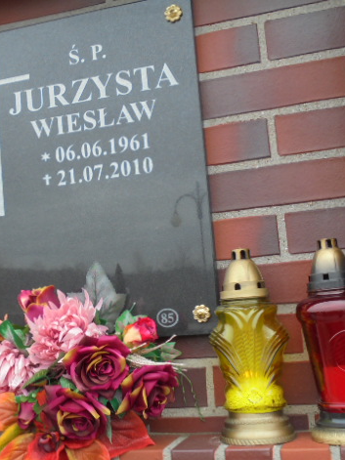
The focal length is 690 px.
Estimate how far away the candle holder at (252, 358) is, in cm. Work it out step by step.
Edges: (242, 247), (257, 445)
Actual size ≈ 29.5 cm
Apparent size = √((257 − 242)² + (445 − 247)²) = 199 px
Distance = focal length × actual size / apparent size = 690 × 29.5 / 199 = 102.3 cm
